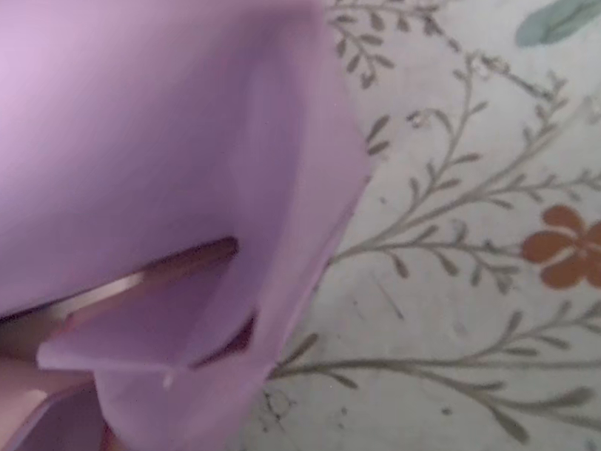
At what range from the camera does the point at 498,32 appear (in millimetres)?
107

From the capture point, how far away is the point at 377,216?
0.11m

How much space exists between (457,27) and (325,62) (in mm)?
25

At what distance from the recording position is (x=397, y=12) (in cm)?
11.1

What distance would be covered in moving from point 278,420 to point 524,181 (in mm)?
63

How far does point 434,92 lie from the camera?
10.8cm

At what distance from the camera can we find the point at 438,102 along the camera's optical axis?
0.353 ft

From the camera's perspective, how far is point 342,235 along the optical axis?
10.8 cm

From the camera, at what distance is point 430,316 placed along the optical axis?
10.4cm

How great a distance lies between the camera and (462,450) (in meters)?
0.10

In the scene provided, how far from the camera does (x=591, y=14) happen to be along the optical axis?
10.4 centimetres

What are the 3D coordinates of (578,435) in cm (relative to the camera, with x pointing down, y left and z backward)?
(3.2, -4.3, -9.7)

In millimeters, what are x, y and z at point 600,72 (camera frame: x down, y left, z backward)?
(-25, -49, -103)

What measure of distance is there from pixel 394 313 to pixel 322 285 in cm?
1.4

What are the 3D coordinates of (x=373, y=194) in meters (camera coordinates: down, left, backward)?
(-0.006, -0.013, -0.108)
